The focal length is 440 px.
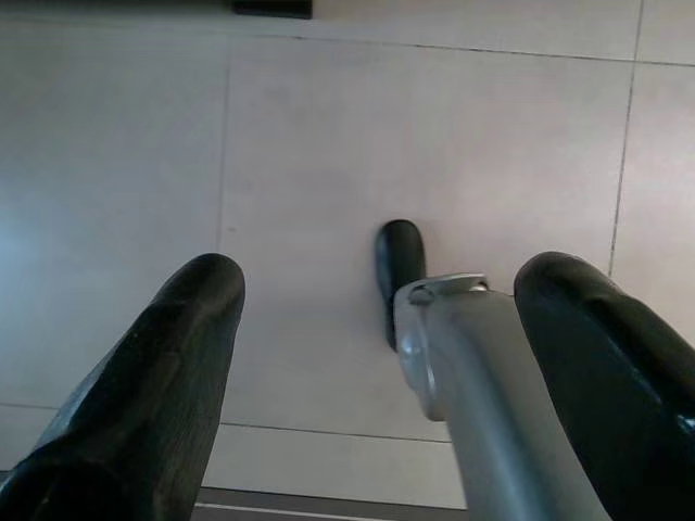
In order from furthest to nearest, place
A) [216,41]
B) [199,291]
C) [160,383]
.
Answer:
1. [216,41]
2. [199,291]
3. [160,383]

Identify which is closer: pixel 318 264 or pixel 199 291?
pixel 199 291

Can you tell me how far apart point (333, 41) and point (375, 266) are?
309 millimetres

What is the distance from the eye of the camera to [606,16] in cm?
59.4

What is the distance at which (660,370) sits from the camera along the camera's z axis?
0.202 feet

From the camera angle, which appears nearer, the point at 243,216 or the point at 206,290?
the point at 206,290

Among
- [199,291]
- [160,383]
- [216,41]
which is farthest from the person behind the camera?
[216,41]

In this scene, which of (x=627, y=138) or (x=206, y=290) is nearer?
(x=206, y=290)

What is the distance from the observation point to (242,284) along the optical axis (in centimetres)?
10.4

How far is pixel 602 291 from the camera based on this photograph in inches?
3.10

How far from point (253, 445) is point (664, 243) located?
65.8 cm

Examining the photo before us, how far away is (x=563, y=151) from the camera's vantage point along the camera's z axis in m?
0.608

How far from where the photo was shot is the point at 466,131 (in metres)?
0.603

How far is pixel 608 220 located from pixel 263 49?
1.747ft

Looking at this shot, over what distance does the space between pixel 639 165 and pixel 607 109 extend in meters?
0.091

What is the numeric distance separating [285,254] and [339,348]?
15.5 centimetres

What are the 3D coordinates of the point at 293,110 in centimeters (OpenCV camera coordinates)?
(-7.8, -20.3, 60.2)

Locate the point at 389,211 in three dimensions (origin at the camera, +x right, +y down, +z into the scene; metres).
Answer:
(0.053, -0.067, 0.615)

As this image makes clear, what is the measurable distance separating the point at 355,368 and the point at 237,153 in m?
0.345

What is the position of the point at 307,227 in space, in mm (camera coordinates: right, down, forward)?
(-60, -45, 618)

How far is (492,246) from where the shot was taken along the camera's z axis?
0.616 meters

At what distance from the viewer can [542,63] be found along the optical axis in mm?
596

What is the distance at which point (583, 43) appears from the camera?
596 millimetres
